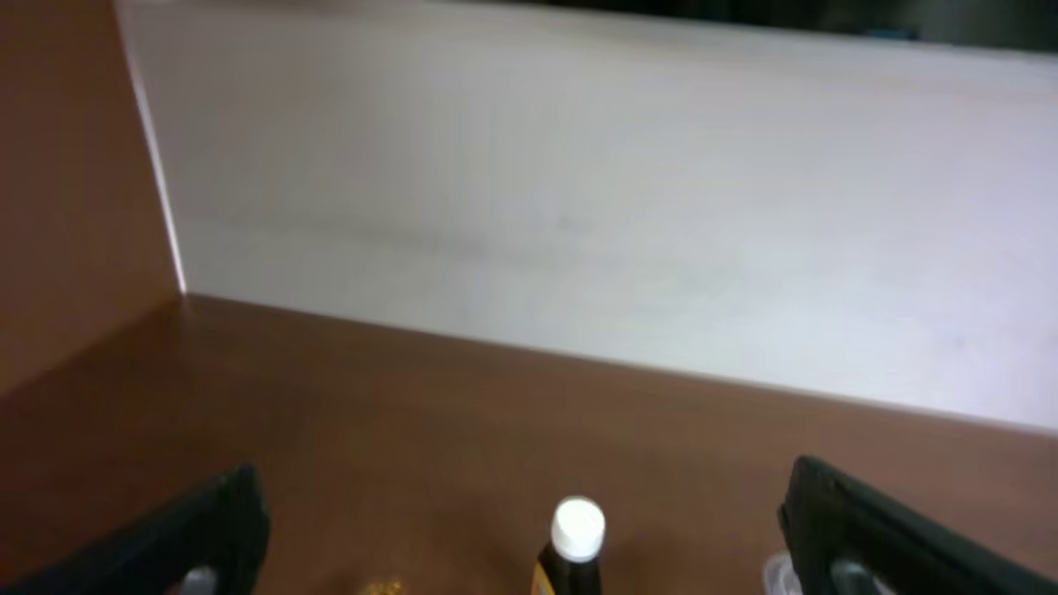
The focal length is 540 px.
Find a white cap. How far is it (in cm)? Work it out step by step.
Pixel: (579, 526)
Edges: (571, 561), (584, 498)
Size in pixels = √((584 − 571)² + (561 − 498)²) = 64 px
Physical size ≈ 3.6 cm
Depth = focal length × physical size / size in pixels = 540 × 3.6 / 64 = 30.4 cm
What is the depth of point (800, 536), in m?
0.090
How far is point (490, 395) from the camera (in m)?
0.595
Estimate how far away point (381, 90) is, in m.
0.590
